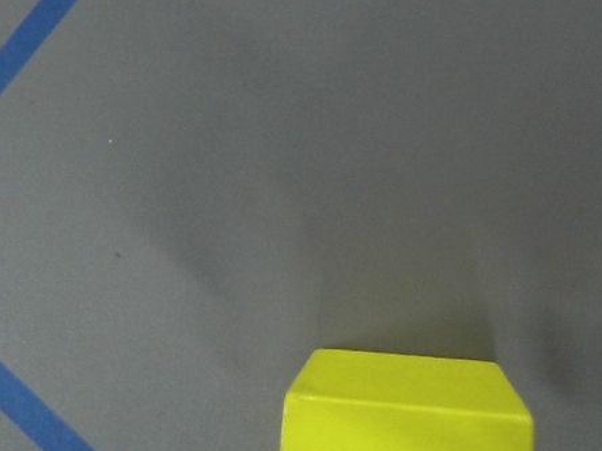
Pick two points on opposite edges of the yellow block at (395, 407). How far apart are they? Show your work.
Real span ≈ 5.1 cm
Edge pixels: (284, 407), (525, 407)
Span in pixels = 525 − 284 = 241 px
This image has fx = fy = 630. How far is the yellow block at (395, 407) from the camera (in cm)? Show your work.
Depth = focal length × real span ÷ span in pixels = 630 × 5.1 ÷ 241 = 13.3 cm
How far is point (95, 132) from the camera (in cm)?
19.6
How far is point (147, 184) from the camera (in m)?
0.192
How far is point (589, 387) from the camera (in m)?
0.175
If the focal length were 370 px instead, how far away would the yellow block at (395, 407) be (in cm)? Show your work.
Depth = focal length × real span ÷ span in pixels = 370 × 5.1 ÷ 241 = 7.8 cm
